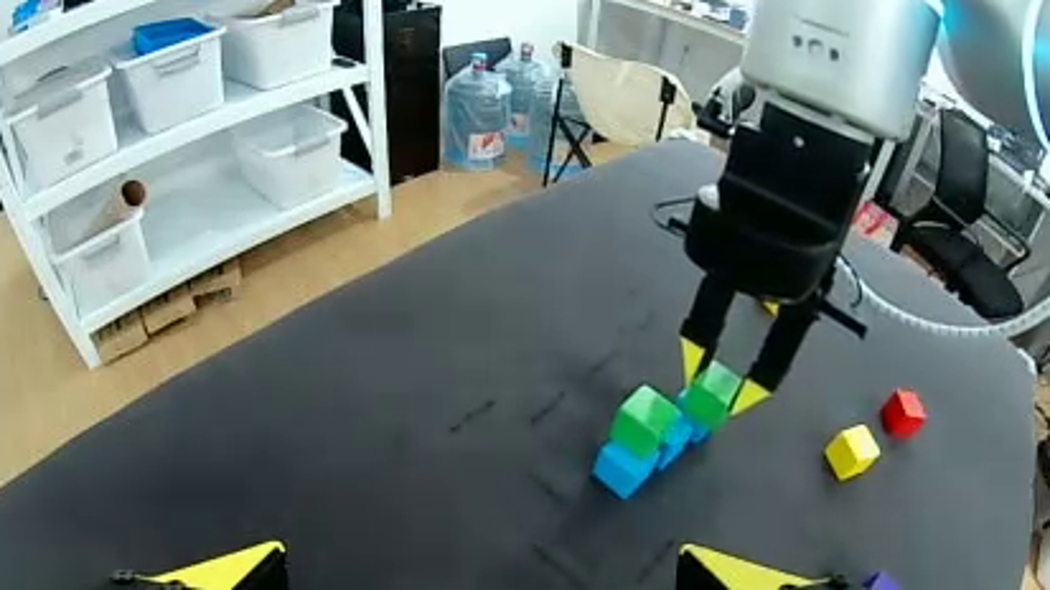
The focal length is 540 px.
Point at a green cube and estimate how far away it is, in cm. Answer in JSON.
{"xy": [644, 420], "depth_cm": 31.5}
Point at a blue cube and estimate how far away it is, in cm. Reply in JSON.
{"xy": [621, 471], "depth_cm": 33.2}
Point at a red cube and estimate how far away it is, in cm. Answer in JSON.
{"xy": [903, 415], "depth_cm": 36.3}
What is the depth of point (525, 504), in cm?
33.8
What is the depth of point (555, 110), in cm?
169.8
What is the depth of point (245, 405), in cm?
37.9
